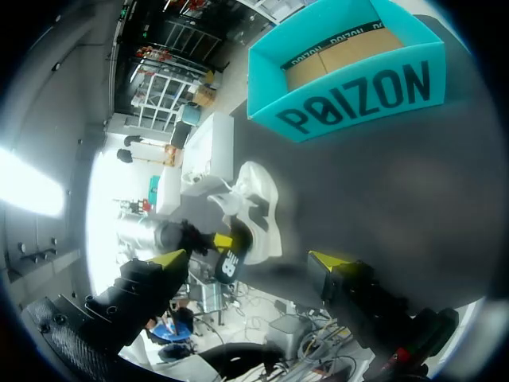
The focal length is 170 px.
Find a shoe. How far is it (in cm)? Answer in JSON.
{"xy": [250, 200], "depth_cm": 41.8}
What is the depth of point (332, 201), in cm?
32.0
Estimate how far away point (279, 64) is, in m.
0.421
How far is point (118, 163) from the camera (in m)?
3.463
